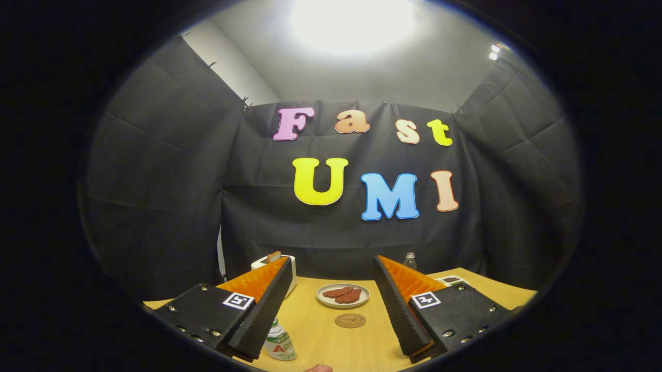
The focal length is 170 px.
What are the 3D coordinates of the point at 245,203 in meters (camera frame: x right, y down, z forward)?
(-0.521, 0.070, 0.875)

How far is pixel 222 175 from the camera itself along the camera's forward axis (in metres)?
0.886

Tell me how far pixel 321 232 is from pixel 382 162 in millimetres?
572

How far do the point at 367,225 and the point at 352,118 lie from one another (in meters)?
0.799

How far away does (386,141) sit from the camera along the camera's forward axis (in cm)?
100.2

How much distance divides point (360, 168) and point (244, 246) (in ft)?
2.776

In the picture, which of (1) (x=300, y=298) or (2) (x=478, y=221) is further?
(2) (x=478, y=221)

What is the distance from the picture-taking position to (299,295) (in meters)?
0.534

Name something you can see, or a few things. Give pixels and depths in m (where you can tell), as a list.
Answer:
- toaster [292, 272]
- plate [343, 295]: 0.531 m
- small bottle [280, 342]
- wooden table [331, 341]
- round coaster [349, 321]

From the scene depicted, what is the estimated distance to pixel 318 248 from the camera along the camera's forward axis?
822 mm

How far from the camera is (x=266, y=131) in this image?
0.999 metres

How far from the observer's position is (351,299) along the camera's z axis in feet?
1.596

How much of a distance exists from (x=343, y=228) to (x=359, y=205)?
0.517ft

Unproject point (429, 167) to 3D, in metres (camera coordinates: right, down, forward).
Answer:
(0.589, -0.187, 0.950)

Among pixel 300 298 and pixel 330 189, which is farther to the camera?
pixel 330 189

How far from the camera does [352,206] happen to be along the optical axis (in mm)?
890

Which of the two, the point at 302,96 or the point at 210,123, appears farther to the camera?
the point at 302,96

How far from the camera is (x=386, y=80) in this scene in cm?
161.7
